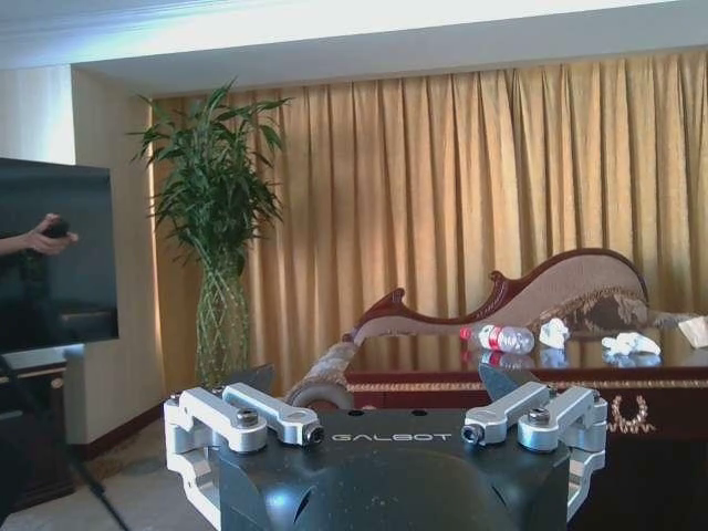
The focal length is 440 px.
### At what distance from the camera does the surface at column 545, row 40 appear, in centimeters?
250.8 cm

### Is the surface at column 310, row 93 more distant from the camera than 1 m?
Yes

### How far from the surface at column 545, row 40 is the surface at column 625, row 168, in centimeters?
106.3 cm

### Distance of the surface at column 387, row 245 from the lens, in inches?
122.1 in

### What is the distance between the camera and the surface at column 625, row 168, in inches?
115.7 in

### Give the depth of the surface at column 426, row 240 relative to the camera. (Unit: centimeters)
306.0 cm

